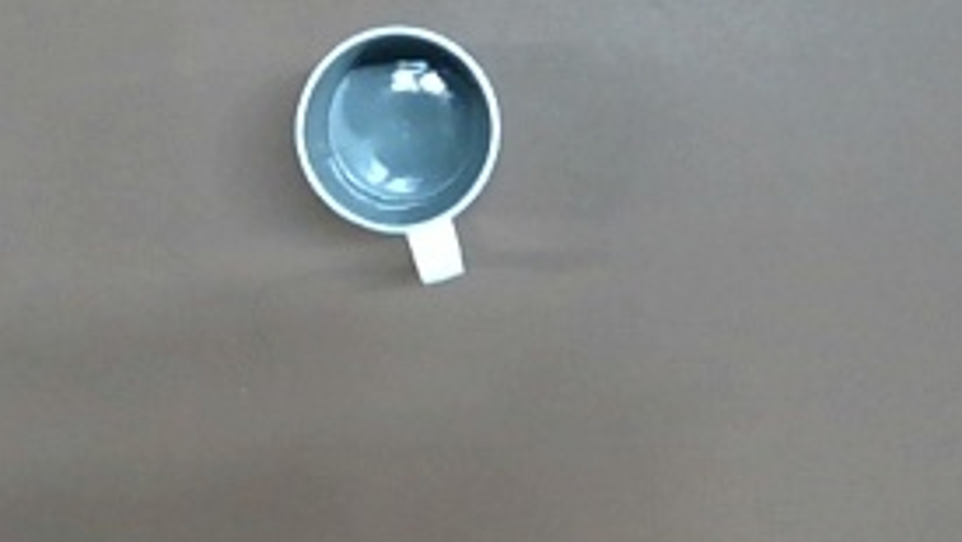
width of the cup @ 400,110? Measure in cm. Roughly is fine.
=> Roughly 9 centimeters.
